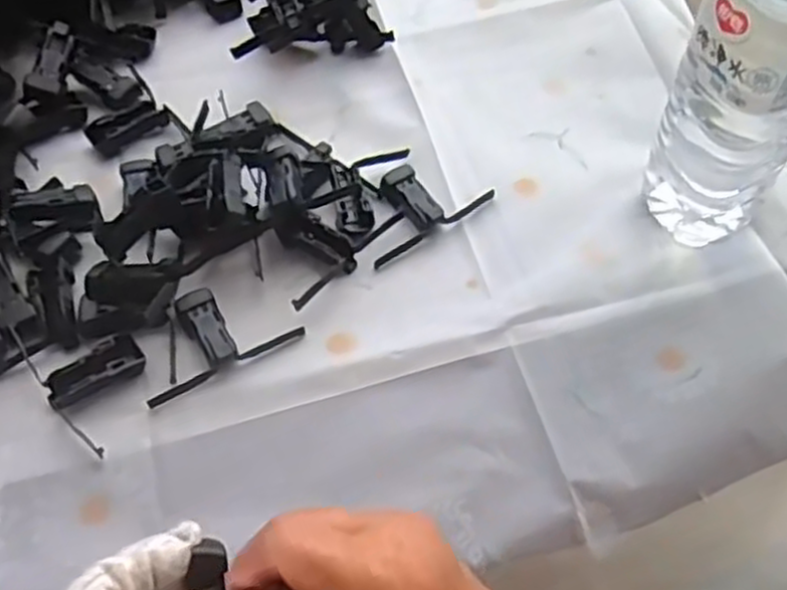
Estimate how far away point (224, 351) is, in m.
0.390
